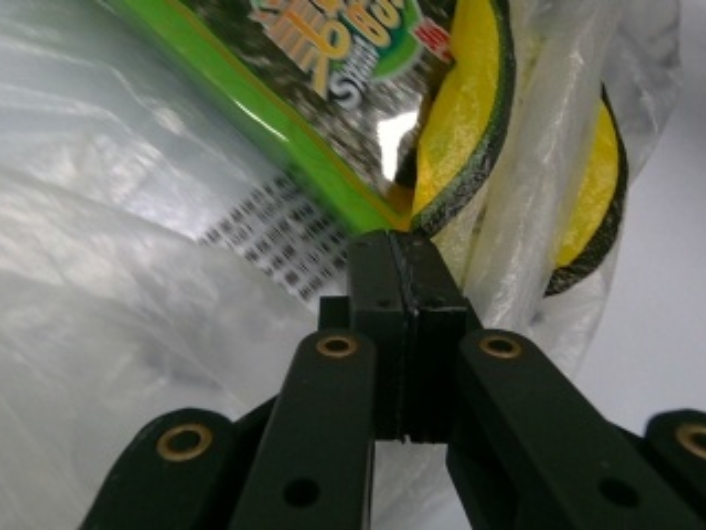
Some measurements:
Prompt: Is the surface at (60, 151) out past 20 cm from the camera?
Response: no

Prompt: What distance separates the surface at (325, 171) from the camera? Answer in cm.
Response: 12.2 cm

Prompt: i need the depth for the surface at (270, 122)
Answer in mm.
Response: 124 mm

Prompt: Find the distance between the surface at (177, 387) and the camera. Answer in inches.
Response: 4.6 in

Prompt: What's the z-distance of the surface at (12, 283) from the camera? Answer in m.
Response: 0.112 m

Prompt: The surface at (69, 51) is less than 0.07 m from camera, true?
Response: no

